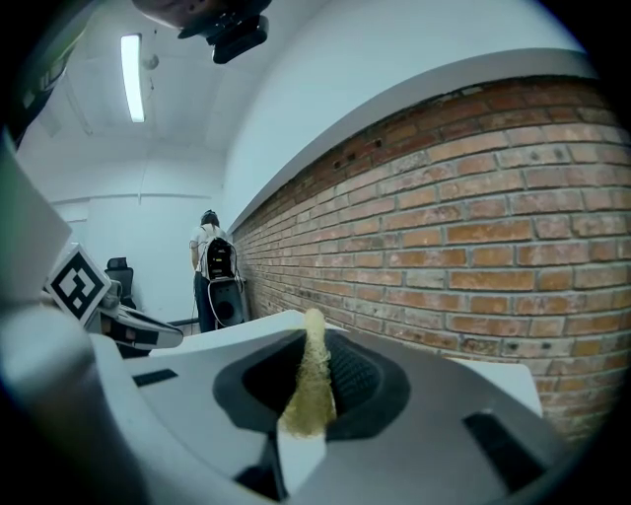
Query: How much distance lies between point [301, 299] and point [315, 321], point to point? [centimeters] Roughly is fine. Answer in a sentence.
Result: I'd say 72 cm.
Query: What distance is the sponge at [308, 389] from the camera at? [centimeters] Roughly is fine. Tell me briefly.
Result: Estimated at 8 cm.
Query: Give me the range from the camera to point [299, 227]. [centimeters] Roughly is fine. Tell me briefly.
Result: Depth: 80 cm.
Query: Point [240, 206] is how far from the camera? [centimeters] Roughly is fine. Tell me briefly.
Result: Looks like 126 cm.
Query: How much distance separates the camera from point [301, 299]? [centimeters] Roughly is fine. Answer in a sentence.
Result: The depth is 81 cm.
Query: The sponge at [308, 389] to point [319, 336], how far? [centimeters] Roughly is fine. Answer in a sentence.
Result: I get 4 cm.
